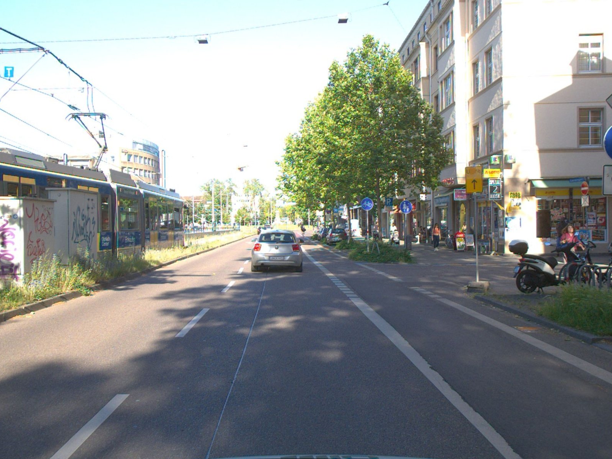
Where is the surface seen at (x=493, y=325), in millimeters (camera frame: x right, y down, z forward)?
(2965, 1443, 9817)

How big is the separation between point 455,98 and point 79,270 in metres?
27.5

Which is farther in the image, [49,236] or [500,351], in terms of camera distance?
[49,236]

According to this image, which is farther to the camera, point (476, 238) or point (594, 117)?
point (476, 238)

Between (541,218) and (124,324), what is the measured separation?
25501 mm

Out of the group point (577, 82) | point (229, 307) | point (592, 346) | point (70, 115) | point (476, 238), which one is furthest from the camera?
point (476, 238)

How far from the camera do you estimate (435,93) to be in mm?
44098

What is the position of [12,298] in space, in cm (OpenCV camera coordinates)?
(-503, 113, 1052)

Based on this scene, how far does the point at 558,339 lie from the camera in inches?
338

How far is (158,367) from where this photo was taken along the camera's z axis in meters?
6.64

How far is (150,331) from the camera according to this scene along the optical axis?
8.88 metres

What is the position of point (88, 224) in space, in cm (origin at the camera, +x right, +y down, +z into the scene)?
(-541, -11, 1532)

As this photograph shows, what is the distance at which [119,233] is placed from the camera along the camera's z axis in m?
23.2

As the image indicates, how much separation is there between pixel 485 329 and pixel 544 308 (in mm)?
1627

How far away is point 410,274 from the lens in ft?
69.5

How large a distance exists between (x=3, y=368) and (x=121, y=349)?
55.5 inches

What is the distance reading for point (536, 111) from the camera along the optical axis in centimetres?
3029

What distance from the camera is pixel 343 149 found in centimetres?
3197

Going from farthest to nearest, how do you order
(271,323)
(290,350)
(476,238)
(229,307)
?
1. (476,238)
2. (229,307)
3. (271,323)
4. (290,350)

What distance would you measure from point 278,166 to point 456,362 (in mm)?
55540

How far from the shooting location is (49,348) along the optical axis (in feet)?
24.9

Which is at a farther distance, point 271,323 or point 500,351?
point 271,323

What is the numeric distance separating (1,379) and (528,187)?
2817cm
